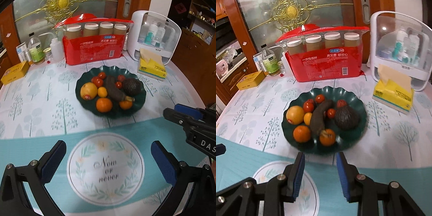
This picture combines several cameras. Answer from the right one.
**Question:** Compared to 7.6 centimeters, is the yellow grapefruit near 295,114 wider? True or false?
**Answer:** false

**Question:** Of the dark green scalloped plate near 359,106 and the dark avocado near 346,118, which one is farther from the camera?
**Answer:** dark green scalloped plate

**Question:** Please report the distance between the lens and the yellow tissue pack near 393,93. [centimetres] Digits only.
**Answer:** 28.4

**Question:** The yellow grapefruit near 295,114 from the yellow tissue pack near 393,93, distance in centimetres? Digits only.
**Answer:** 29.5

